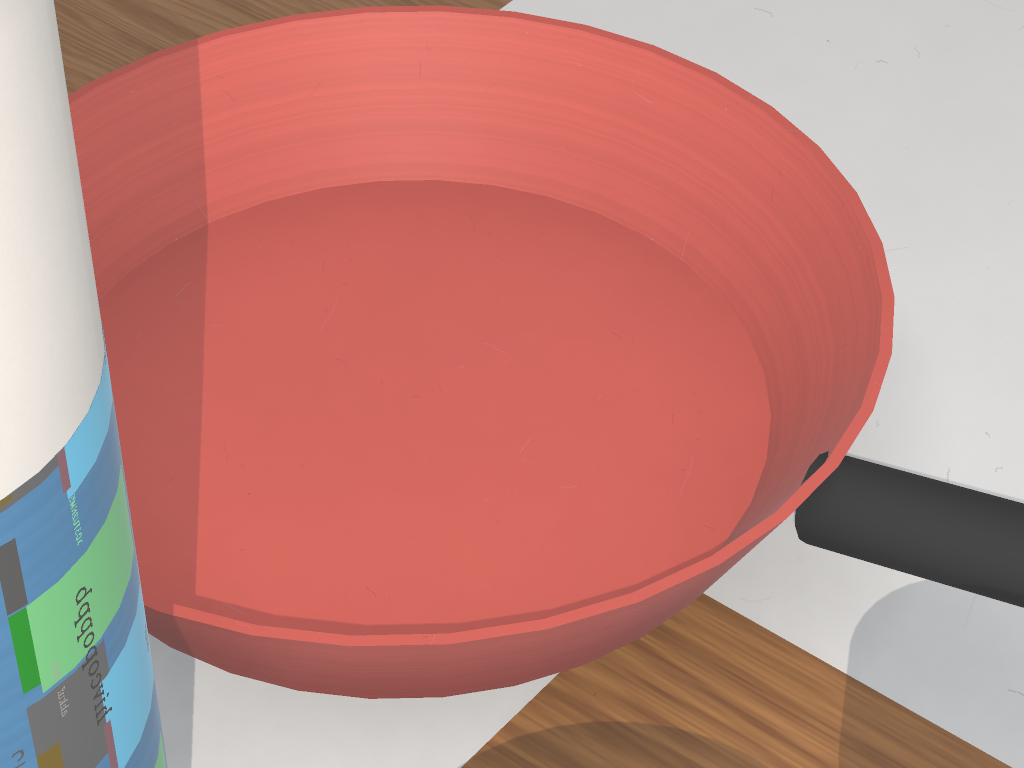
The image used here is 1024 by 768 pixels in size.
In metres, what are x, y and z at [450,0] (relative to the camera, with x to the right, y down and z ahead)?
(-0.050, -0.309, 1.966)

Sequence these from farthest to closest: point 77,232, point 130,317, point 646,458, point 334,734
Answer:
point 130,317 > point 646,458 > point 334,734 > point 77,232

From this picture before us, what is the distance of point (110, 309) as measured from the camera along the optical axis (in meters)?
0.652

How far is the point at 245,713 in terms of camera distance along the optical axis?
554mm

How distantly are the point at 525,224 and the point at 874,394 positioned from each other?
146 mm

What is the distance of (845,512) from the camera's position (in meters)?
0.543

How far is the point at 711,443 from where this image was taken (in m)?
0.614

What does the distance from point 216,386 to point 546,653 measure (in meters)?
0.138

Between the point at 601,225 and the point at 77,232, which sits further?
the point at 601,225

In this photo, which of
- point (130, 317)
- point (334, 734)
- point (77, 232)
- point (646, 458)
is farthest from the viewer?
point (130, 317)

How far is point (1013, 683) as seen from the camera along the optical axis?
0.561 m

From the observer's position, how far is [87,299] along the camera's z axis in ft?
1.294

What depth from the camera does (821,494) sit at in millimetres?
547

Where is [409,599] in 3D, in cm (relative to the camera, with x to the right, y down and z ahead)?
(-2.4, 5.1, 57.4)

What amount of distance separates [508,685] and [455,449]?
0.251 feet

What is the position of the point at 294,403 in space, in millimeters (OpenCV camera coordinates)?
(-56, 5, 625)

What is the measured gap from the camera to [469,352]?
2.098 feet

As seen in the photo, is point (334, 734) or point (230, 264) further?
point (230, 264)

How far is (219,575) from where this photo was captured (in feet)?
1.903

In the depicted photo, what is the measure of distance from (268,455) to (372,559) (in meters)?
0.045

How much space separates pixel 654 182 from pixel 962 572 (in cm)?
18.2

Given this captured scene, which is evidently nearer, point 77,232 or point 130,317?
point 77,232

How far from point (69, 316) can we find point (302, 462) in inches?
8.88
